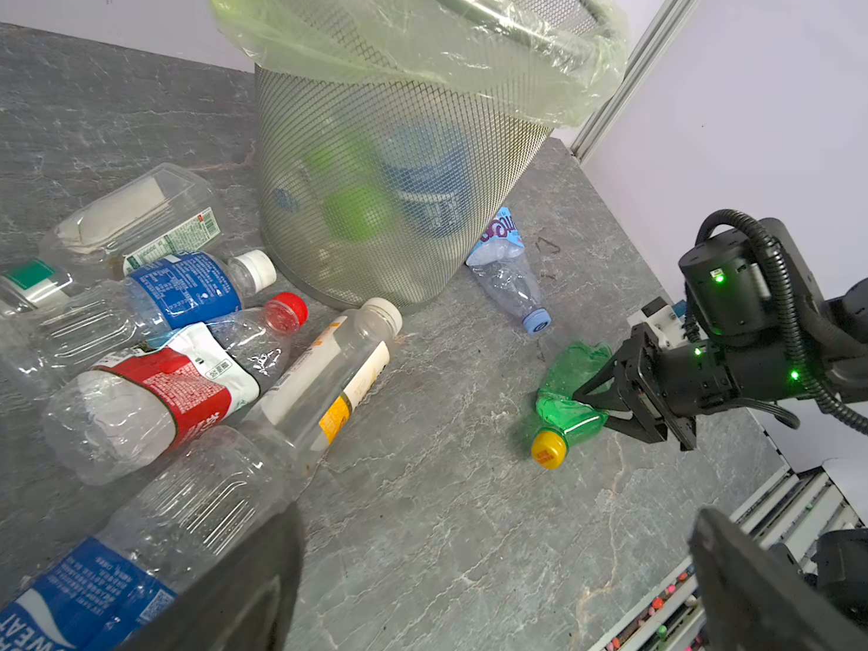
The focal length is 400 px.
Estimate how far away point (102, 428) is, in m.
0.209
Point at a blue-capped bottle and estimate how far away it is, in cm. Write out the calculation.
Position in the image: (497, 258)
Edge pixels: (481, 287), (529, 266)
Size in the image = √((529 − 481)² + (287 − 266)²) = 52 px
True size ≈ 6.4 cm
Distance = focal length × true size / size in the image = 400 × 6.4 / 52 = 49.2 cm
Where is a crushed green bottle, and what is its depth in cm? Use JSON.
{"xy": [572, 420], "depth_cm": 39.0}
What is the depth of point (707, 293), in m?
0.292
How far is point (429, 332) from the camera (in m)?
0.433
